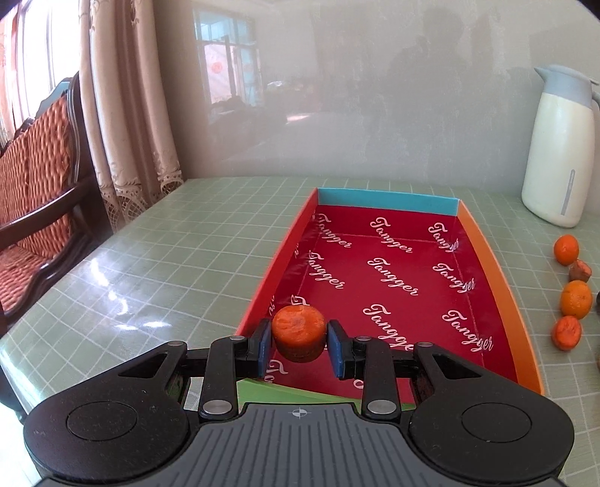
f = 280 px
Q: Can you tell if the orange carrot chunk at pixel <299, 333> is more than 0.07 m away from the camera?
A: yep
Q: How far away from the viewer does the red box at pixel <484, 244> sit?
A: approx. 19.7 cm
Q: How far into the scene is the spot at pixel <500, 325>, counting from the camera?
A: approx. 15.1 cm
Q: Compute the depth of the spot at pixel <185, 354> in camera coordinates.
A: approx. 9.0 cm
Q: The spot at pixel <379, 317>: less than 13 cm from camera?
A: nope
